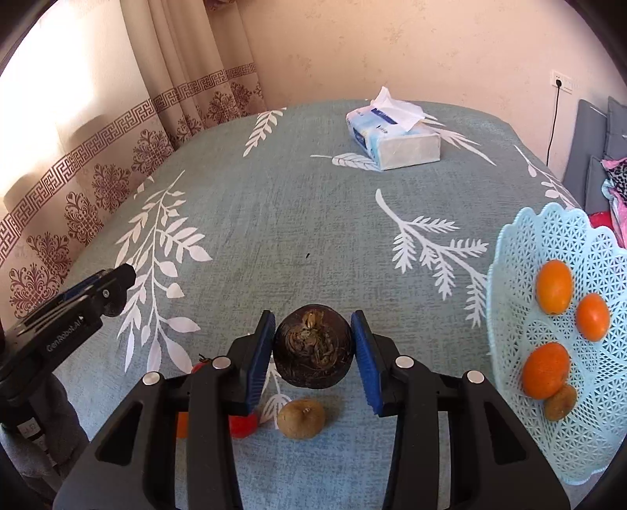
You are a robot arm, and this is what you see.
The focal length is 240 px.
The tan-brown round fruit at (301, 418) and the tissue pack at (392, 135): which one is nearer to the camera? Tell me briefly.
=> The tan-brown round fruit, by the look of it.
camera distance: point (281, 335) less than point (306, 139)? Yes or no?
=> yes
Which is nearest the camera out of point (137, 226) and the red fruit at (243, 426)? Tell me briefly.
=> That would be the red fruit at (243, 426).
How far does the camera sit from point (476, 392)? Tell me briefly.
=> Roughly 0.054 m.
